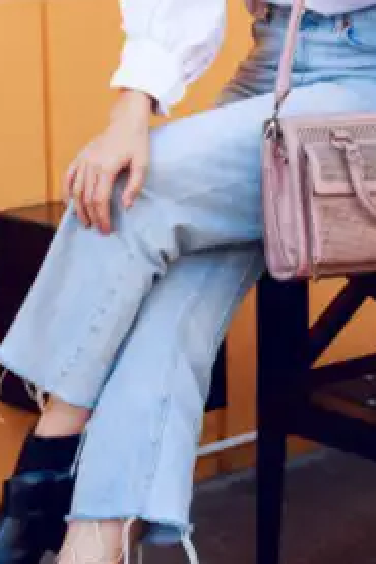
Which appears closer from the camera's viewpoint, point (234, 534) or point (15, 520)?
point (15, 520)

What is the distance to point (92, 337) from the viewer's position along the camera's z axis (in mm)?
2990

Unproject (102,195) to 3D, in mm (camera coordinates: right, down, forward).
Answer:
(-135, -136, 2962)

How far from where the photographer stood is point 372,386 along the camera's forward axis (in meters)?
3.70

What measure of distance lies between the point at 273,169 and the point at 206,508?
139cm

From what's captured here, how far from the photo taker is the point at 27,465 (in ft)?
10.0

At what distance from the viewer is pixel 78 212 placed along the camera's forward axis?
302cm

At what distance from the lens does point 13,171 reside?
12.8ft

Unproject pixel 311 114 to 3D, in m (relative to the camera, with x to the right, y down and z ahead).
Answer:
(0.20, -0.27, 2.98)

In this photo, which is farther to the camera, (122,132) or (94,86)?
(94,86)

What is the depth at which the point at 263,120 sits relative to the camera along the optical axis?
3073 millimetres

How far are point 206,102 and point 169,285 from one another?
124cm

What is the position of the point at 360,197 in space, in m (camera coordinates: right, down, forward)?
(0.27, -0.13, 2.92)

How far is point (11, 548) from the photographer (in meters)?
3.02

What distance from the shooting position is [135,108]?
3.10m

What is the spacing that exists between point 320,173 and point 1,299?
1.15 metres

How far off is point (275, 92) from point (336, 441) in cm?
74

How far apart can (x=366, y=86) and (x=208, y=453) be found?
4.51 ft

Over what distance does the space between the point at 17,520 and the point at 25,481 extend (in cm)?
6

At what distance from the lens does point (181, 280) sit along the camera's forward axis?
10.0ft

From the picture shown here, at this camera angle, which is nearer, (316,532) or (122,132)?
(122,132)
